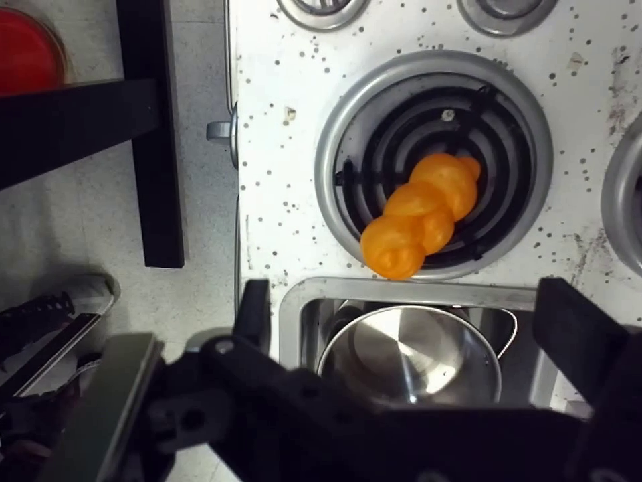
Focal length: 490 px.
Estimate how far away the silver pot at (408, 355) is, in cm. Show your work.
Physical size ≈ 12.5 cm
Edge pixels: (321, 356), (495, 354)
Size in the image = sqrt((495 - 321)^2 + (356 - 354)^2) = 174 px
Distance from the camera = focal length * physical size / size in the image = 490 * 12.5 / 174 = 35.2 cm
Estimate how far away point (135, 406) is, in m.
0.090
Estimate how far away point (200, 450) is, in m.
1.159
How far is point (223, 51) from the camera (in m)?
0.836
